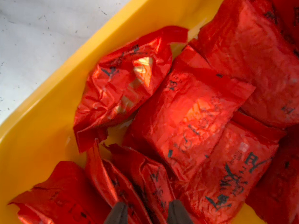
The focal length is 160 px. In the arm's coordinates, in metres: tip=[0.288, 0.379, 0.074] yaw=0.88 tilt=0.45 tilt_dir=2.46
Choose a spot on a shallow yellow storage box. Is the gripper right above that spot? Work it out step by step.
Shallow yellow storage box: at (38, 116)
Where the gripper would land: (147, 203)
Error right in the picture: about -0.062 m
Error up in the picture: about 0.050 m
Picture right, in the arm's axes = (cos(yaw), sin(yaw)) = (cos(0.88), sin(0.88)) = (0.637, 0.771)
Picture up, in the arm's axes = (-sin(yaw), cos(yaw)) = (-0.771, 0.637)
Move = error right * picture right + error up * picture up = -0.062 * (0.637, 0.771) + 0.050 * (-0.771, 0.637) = (-0.078, -0.016) m
Target = tip + move = (0.288, 0.379) + (-0.078, -0.016) = (0.210, 0.363) m
Length of the move = sqrt((-0.078)^2 + (-0.016)^2) = 0.080 m
Lined up (within 0.02 m)? 0.080 >= 0.02, so no
